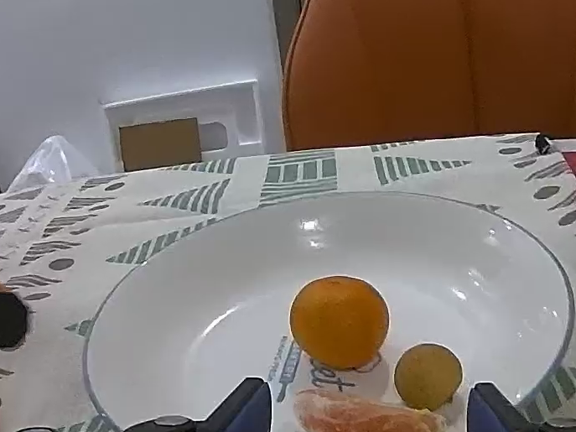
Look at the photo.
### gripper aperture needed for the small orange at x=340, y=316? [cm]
4.2

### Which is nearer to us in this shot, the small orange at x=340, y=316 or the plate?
small orange

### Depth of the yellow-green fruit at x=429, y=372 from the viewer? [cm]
23.4

